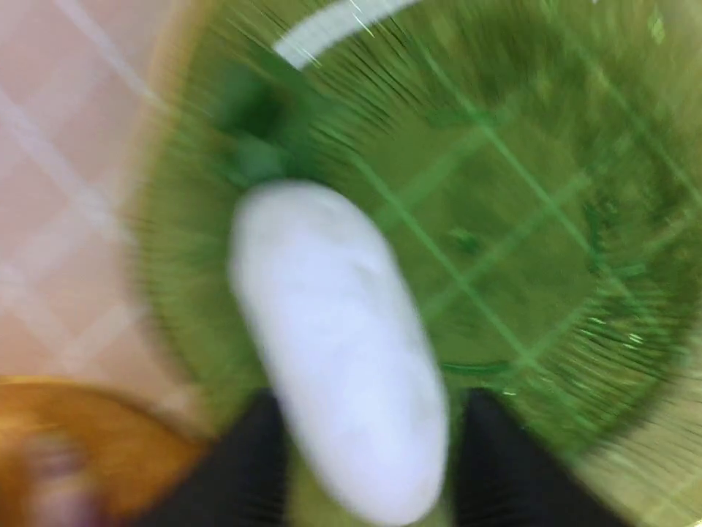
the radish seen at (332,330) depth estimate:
19.6 centimetres
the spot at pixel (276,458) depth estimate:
10.3 centimetres
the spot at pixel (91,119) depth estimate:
24.3 centimetres
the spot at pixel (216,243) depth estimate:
22.7 centimetres
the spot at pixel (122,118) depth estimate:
24.3 centimetres
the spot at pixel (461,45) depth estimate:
23.7 centimetres
